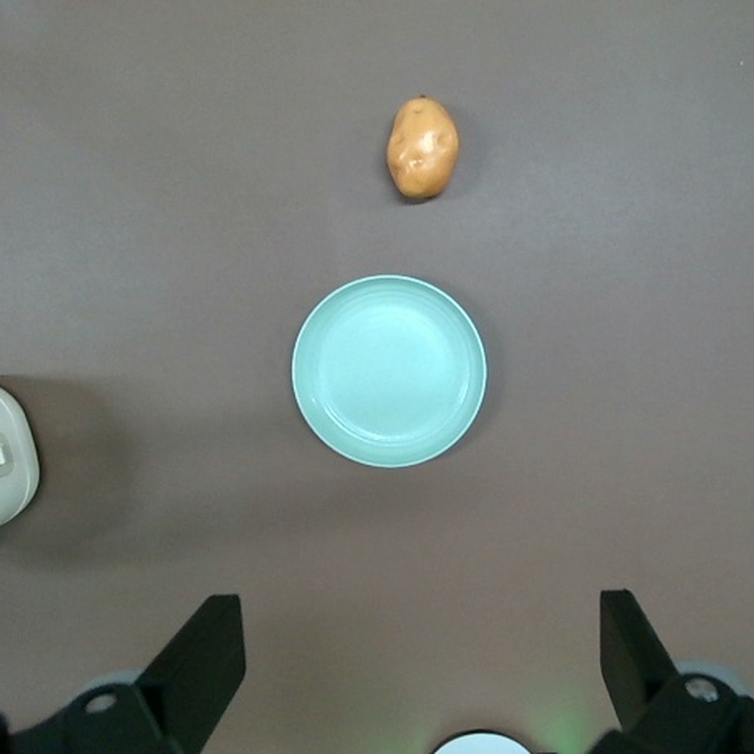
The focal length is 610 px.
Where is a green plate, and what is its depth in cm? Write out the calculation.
Pixel: (390, 360)
Opposite edges: (292, 371), (486, 371)
Size in pixels = 486 - 292 = 194 px
Real size ≈ 19.7 cm
Distance from the camera = focal length · real size / size in pixels = 610 · 19.7 / 194 = 61.9 cm
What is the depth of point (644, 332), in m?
0.641
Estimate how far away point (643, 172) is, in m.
0.618
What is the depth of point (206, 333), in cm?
63.1
